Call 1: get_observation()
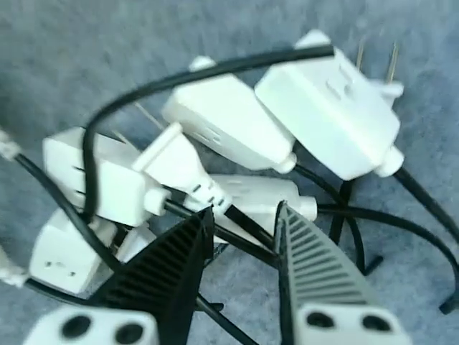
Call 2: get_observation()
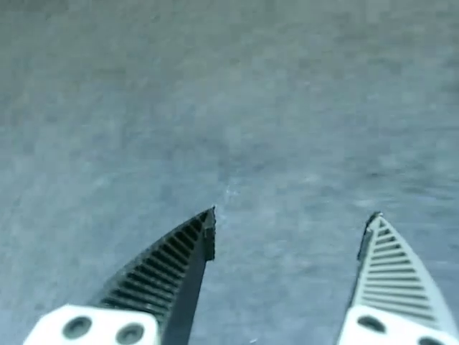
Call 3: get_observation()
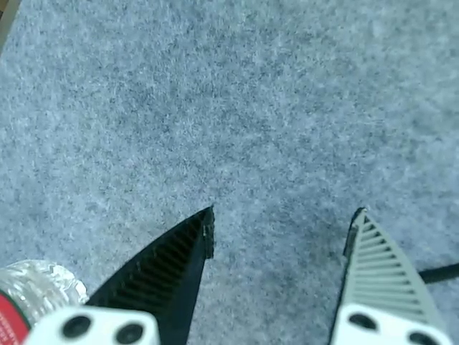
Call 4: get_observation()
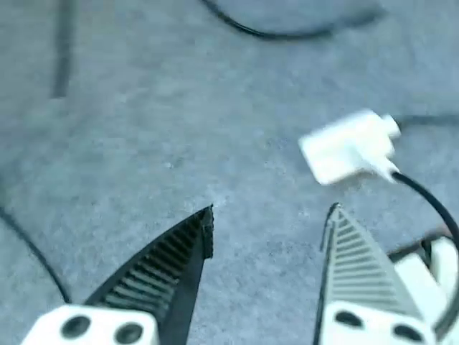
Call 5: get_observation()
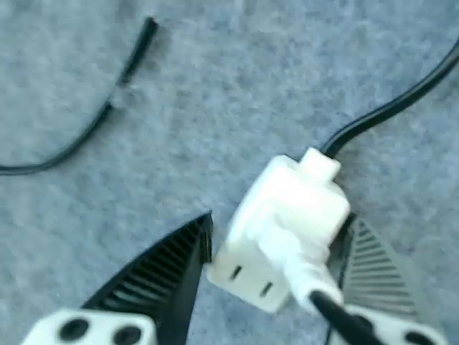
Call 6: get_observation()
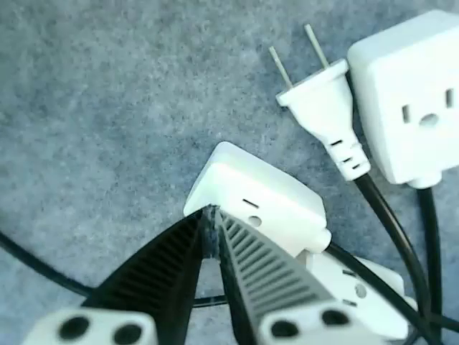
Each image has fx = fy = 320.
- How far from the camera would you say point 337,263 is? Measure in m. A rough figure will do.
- about 0.13 m
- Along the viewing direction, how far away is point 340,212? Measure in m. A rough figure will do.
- about 0.14 m
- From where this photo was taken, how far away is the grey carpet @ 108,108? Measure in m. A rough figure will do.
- about 0.12 m
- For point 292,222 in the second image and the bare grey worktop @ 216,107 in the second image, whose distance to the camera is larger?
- the bare grey worktop @ 216,107 in the second image
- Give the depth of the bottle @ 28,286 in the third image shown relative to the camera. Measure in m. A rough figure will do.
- about 0.17 m
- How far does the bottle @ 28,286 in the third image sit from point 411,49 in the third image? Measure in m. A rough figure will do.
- about 0.21 m
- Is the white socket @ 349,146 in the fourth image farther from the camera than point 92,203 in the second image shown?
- nope
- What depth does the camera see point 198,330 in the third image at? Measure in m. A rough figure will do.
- about 0.16 m
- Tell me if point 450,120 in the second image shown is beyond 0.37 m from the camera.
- nope
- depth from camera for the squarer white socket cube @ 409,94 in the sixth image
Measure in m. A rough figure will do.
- about 0.09 m
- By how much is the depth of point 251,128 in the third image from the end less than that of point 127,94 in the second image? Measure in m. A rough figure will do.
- 0.08 m
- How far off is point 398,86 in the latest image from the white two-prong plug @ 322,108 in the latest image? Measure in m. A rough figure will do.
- about 0.02 m
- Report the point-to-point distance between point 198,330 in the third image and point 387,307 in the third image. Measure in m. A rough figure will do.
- about 0.11 m
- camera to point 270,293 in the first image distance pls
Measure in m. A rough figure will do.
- about 0.19 m
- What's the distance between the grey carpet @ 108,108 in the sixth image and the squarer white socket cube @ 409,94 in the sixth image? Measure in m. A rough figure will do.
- about 0.10 m
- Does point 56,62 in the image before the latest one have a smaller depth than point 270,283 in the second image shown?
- yep
